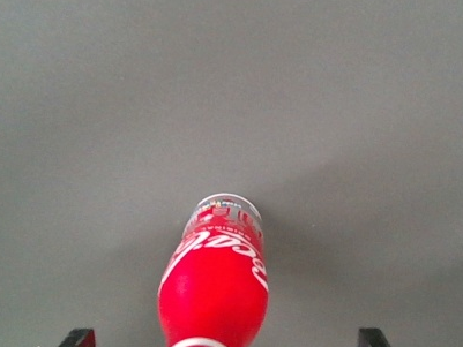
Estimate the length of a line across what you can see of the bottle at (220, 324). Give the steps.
True size ≈ 4.1 cm
Endpoints: (159, 307), (255, 335)
Apparent size = sqrt((255 - 159)^2 + (335 - 307)^2) = 100 px
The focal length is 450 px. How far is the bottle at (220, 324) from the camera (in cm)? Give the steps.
Depth = focal length * true size / apparent size = 450 * 4.1 / 100 = 18.4 cm
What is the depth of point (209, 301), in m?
0.170
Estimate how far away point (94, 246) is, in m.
0.320
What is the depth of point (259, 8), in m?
0.290
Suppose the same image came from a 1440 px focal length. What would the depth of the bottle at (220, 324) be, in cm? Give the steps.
Depth = focal length * true size / apparent size = 1440 * 4.1 / 100 = 59.0 cm
